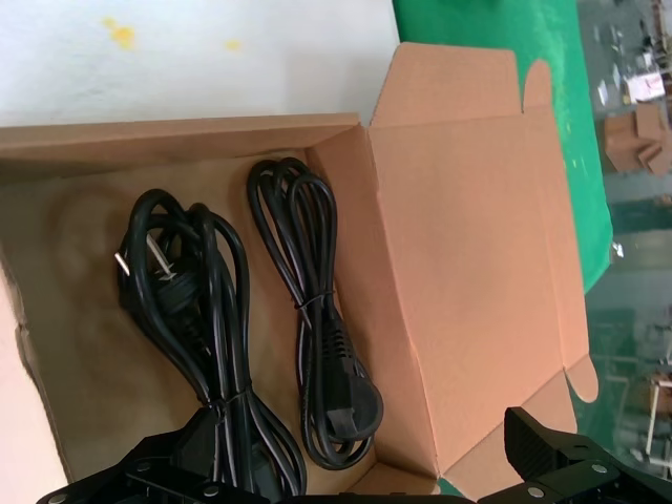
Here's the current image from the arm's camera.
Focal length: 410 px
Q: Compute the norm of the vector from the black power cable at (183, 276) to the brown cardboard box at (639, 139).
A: Straight line: 395.2 cm.
